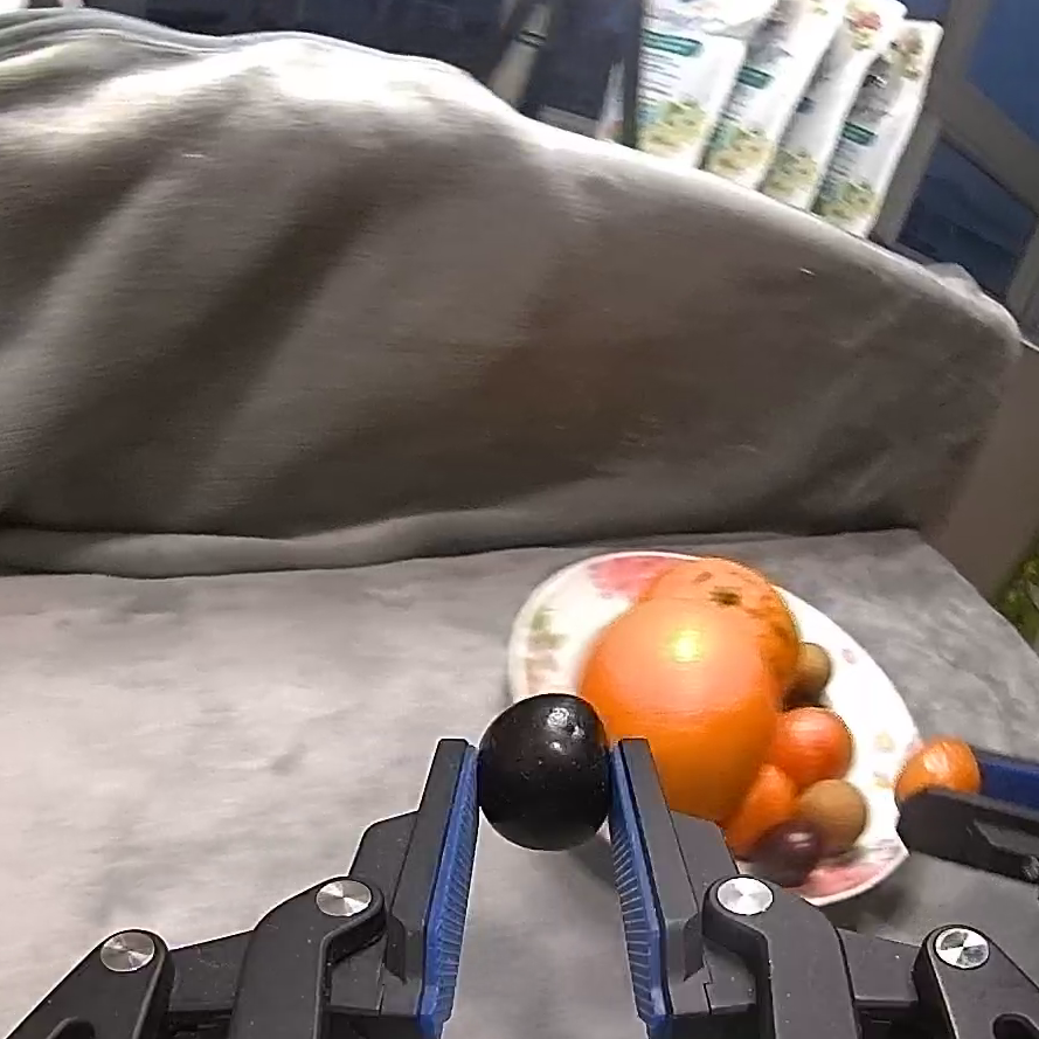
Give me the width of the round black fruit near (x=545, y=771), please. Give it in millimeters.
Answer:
Somewhere near 21 mm.
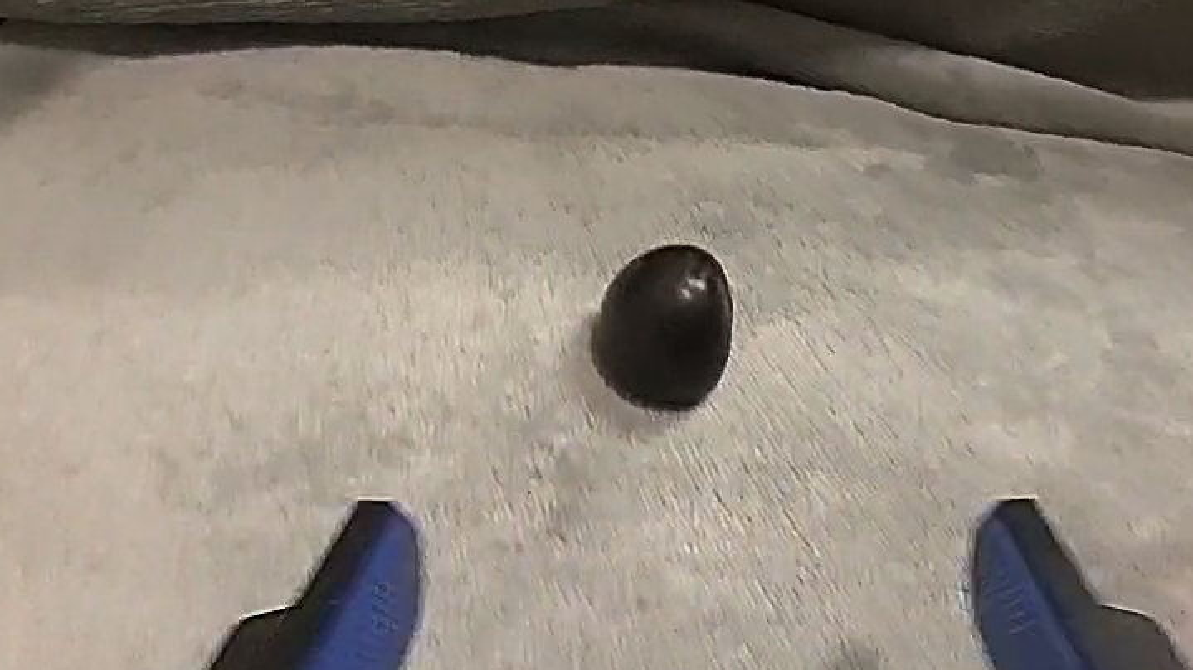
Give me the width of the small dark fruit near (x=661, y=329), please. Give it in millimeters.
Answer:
Somewhere near 24 mm.
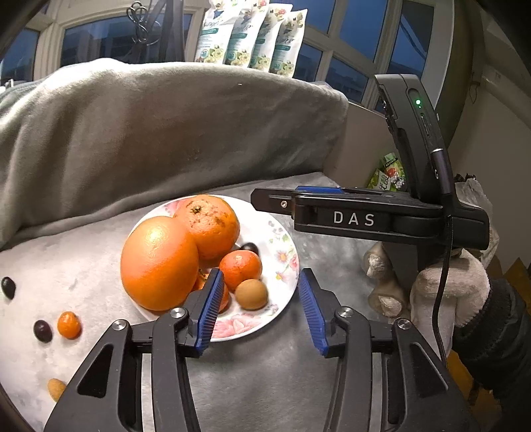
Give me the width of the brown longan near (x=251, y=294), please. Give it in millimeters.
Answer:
Somewhere near 27 mm.
